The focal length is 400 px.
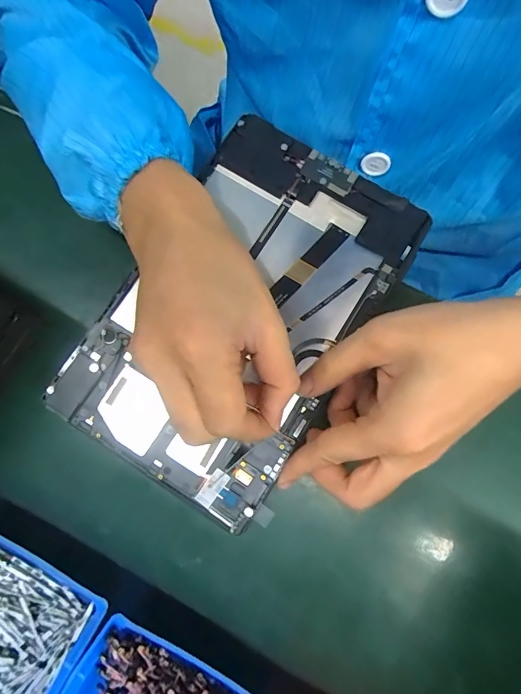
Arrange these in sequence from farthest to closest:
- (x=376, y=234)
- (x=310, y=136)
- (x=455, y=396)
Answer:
(x=310, y=136), (x=376, y=234), (x=455, y=396)

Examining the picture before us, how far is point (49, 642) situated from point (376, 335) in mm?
260

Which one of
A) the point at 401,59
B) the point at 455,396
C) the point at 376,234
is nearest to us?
the point at 455,396

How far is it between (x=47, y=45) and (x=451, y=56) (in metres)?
0.225

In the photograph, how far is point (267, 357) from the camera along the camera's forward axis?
21.6 centimetres

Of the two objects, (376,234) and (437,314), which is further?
(376,234)

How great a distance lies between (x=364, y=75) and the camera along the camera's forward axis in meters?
0.244

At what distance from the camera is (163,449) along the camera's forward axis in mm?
244

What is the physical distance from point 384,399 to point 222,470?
0.348 feet

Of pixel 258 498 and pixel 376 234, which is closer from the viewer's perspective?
pixel 258 498

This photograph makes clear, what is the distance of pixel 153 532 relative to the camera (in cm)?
26.5

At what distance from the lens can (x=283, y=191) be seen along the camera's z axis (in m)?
0.271

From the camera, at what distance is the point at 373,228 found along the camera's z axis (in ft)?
0.874

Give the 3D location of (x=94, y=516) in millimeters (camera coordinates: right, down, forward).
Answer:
(-114, 116, 272)

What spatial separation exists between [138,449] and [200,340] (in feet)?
0.361

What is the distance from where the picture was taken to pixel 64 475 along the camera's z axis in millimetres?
279

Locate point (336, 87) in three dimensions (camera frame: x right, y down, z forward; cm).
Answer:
(5.0, -17.3, 26.4)

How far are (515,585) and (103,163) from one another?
1.190 feet

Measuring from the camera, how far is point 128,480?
0.900ft

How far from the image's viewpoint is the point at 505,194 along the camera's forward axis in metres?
0.274

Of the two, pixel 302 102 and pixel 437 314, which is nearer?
pixel 437 314

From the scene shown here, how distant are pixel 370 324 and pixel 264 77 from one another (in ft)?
0.695

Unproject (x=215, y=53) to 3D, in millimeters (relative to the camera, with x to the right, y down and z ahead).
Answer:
(-129, -850, 1152)
